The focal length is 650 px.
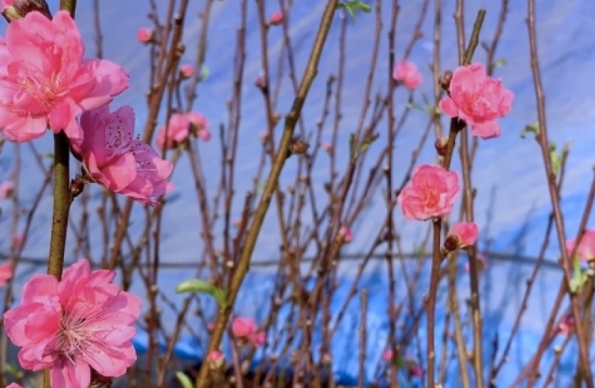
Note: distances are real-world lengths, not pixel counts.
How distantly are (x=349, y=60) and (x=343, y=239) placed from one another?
5.69 ft

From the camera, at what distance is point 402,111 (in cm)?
217

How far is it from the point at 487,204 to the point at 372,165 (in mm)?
376

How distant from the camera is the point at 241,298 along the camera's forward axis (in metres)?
1.83

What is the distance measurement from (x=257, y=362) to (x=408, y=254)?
52 centimetres

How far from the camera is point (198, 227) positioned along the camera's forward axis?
206 cm

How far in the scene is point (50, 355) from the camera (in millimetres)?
329

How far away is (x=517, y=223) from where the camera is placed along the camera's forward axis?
6.26 ft

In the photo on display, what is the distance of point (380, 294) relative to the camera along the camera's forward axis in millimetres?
1778

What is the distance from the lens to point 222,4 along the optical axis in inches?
104

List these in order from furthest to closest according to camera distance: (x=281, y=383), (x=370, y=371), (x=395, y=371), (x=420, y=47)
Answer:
(x=420, y=47), (x=370, y=371), (x=281, y=383), (x=395, y=371)

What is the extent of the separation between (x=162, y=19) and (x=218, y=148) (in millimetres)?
675

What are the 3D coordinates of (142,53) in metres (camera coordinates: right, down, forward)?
(-0.62, -0.56, 2.57)

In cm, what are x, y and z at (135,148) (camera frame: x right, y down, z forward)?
(-9, -3, 35)

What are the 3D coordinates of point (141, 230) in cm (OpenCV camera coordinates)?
(-50, 12, 206)

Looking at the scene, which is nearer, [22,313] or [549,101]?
[22,313]

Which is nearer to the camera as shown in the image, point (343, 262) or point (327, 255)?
point (327, 255)

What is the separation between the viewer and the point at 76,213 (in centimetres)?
216

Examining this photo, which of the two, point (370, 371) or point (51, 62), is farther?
point (370, 371)

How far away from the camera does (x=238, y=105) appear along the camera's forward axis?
106 cm

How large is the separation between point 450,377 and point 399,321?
0.89ft

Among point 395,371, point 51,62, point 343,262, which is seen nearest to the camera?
point 51,62

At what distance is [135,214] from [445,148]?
1.66 meters
